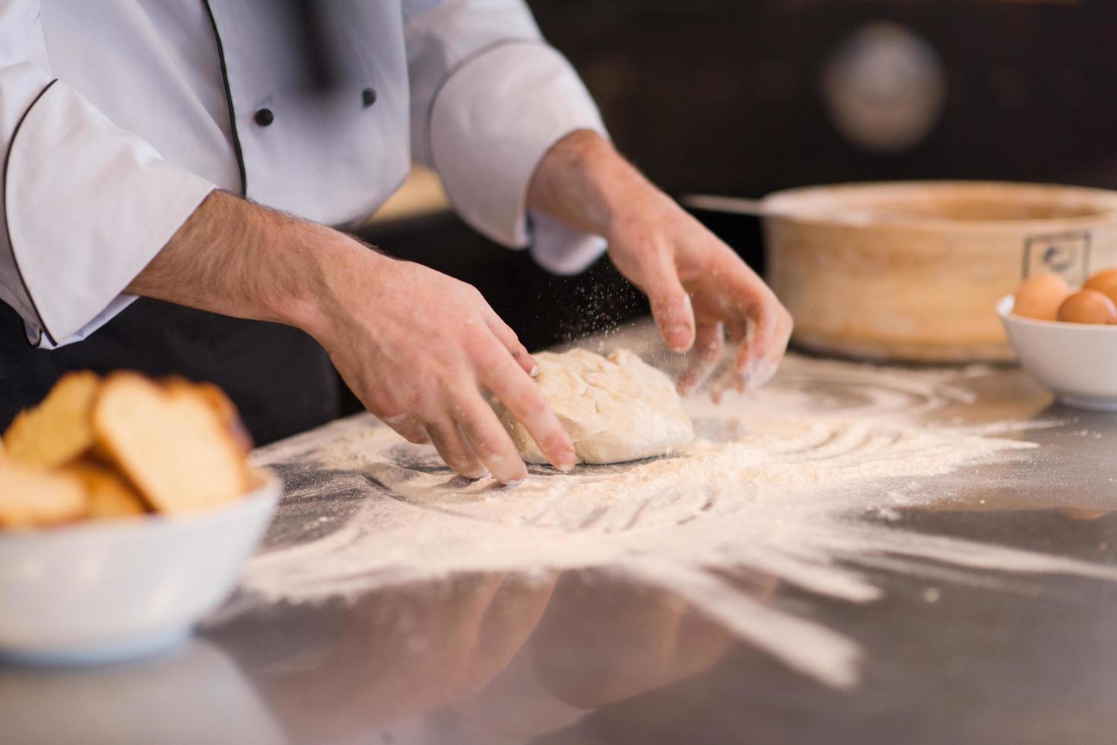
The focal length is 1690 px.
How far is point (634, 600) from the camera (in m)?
0.852
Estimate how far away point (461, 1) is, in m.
1.375
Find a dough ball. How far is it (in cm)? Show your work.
Pixel: (607, 408)
Edge pixels: (495, 401), (690, 419)
Apparent span = sqrt((690 - 495)^2 + (419 - 401)^2) = 196 px
True span: about 12.6 cm
Distance = focal length * true span / apparent span = 1690 * 12.6 / 196 = 108.6 cm
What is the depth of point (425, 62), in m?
1.406
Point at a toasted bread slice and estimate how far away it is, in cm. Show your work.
Pixel: (169, 444)
Edge pixels: (100, 389), (237, 497)
Apparent span = sqrt((237 - 100)^2 + (497 - 389)^2) = 174 px
True span: about 7.8 cm
Distance = focal length * true span / apparent span = 1690 * 7.8 / 174 = 75.8 cm
